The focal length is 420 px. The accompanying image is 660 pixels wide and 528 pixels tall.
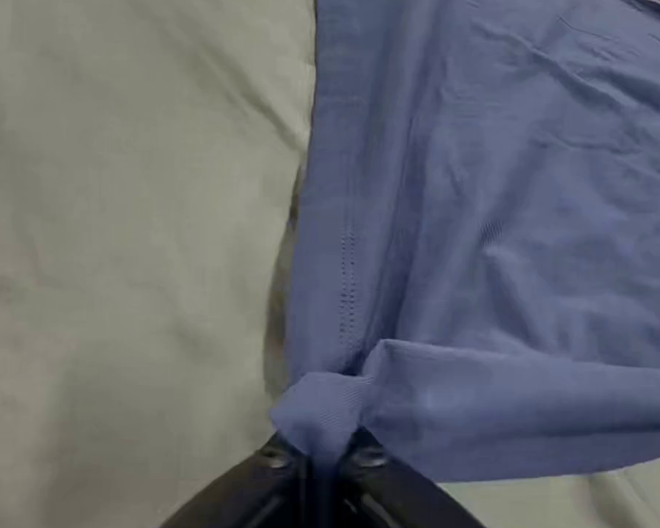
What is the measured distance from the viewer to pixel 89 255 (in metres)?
0.153

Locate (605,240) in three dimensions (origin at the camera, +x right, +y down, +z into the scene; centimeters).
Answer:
(15.7, -1.2, 20.6)

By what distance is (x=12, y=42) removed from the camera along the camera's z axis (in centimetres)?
20.6

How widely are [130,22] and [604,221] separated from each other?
0.316 metres

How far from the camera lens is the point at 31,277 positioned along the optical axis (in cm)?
14.7

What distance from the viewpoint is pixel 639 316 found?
7.42 inches

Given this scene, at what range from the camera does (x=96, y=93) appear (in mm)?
186

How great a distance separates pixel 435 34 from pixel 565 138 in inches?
4.15

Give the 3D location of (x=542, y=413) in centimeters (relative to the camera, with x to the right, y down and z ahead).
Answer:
(8.9, 6.4, 15.5)

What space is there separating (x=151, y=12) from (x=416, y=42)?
172 mm

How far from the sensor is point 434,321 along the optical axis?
0.173 m

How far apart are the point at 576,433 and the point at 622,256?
0.108m

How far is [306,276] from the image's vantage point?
0.165 m

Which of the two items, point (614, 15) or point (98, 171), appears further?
point (614, 15)

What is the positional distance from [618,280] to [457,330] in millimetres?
110

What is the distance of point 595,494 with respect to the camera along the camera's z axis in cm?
15.5

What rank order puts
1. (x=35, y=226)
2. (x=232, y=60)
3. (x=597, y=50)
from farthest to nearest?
(x=597, y=50), (x=232, y=60), (x=35, y=226)

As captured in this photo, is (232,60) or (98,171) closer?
(98,171)

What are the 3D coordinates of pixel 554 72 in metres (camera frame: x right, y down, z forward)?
(0.153, -0.128, 0.238)

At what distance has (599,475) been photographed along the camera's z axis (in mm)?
159

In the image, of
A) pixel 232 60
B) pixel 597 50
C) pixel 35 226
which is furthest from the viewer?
pixel 597 50

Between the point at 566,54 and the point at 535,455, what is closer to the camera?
the point at 535,455

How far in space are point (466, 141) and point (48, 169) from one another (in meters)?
0.212
